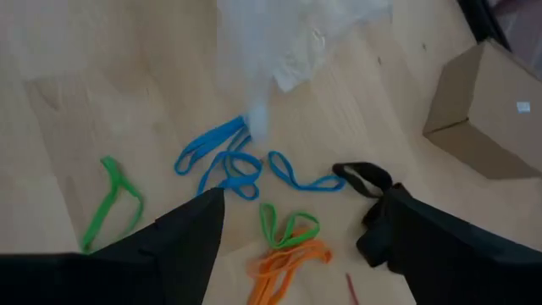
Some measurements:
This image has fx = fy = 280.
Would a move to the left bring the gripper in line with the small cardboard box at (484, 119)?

no

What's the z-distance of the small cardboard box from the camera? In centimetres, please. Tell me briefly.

It's 25.6 centimeters away.

